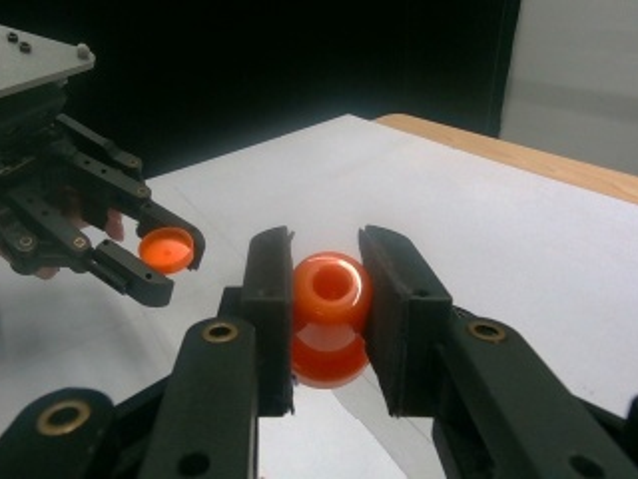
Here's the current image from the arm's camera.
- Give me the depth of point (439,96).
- 140 cm
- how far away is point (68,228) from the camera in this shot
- 20 cm
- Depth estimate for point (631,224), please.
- 36 cm
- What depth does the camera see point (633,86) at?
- 138 cm
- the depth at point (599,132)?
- 150 cm
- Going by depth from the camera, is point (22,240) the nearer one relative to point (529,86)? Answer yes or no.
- yes
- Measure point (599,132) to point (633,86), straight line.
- 16 cm
